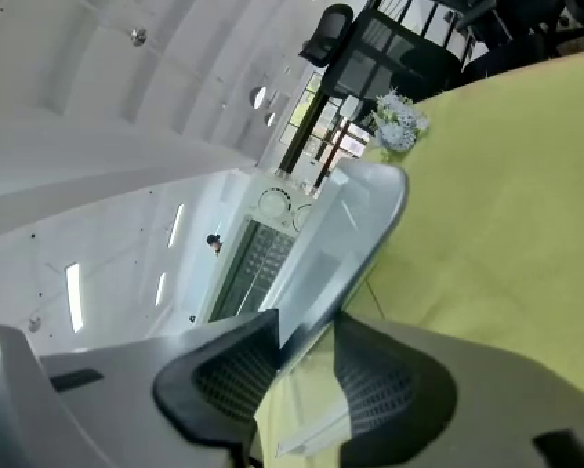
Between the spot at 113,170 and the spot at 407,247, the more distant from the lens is the spot at 113,170.
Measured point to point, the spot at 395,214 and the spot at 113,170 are 192.3 cm apart.
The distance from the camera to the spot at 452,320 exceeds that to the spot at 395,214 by 10.3 cm.
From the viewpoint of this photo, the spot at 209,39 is 274.6 cm away.
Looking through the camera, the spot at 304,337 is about 10.7 cm away.
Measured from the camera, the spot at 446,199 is 26.2 cm away.
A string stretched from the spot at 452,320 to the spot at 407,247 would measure 14.4 cm.
